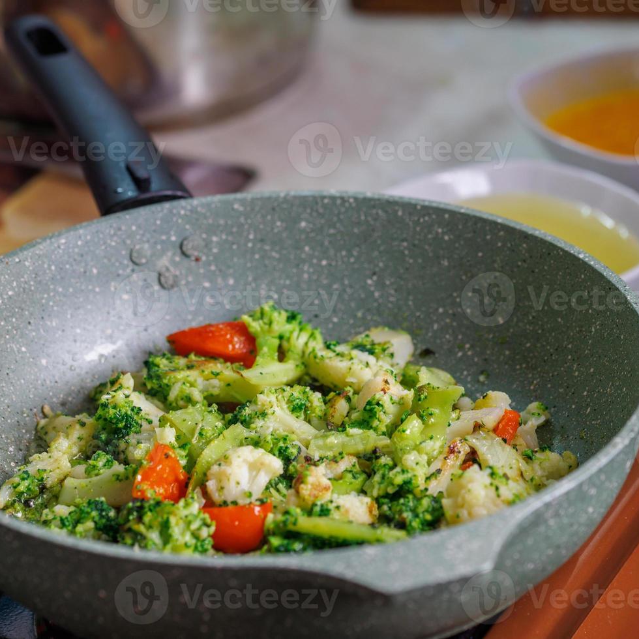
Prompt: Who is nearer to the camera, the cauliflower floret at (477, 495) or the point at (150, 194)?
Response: The cauliflower floret at (477, 495).

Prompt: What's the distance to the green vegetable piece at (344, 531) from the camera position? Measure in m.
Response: Approx. 0.426 m.

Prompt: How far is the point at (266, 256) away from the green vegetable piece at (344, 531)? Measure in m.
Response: Approx. 0.174 m.

